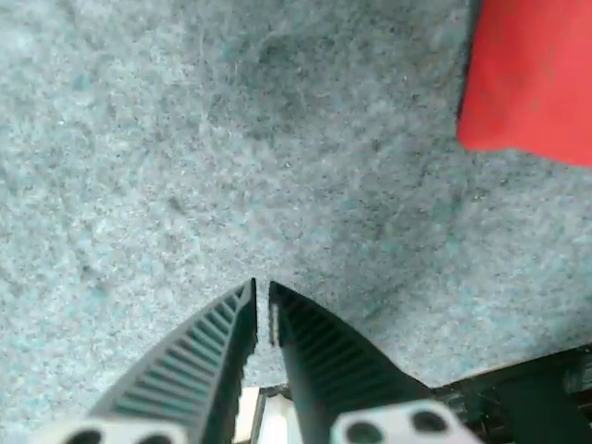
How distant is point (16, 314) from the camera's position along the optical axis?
7.92 inches

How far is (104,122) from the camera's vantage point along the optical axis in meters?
0.157

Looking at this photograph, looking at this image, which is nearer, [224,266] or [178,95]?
[178,95]

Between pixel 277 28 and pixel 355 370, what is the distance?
0.114 m

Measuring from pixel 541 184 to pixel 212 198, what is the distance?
145 mm

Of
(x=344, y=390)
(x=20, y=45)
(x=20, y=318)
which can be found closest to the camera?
(x=344, y=390)

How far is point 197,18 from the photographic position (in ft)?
0.463

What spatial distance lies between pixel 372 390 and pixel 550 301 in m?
0.186

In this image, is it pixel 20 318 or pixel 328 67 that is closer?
pixel 328 67

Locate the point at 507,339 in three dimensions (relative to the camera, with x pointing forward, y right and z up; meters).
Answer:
(0.240, 0.122, -0.067)

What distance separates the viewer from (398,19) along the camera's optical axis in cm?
14.6

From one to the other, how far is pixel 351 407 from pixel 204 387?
3.0 centimetres

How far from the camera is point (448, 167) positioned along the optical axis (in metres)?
0.178

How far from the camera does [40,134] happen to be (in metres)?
0.157

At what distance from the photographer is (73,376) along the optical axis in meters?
0.226

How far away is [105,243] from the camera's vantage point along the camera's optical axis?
0.183 metres

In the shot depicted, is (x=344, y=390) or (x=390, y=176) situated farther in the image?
(x=390, y=176)

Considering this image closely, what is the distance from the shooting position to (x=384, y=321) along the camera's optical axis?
0.224 m

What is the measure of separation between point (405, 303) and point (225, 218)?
4.15 inches

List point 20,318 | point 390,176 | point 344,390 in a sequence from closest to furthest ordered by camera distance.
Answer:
point 344,390, point 390,176, point 20,318

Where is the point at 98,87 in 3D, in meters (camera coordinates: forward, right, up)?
(0.150, -0.070, 0.049)

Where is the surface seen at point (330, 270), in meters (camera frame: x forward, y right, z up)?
(0.202, 0.018, -0.023)

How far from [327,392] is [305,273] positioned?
0.378 ft
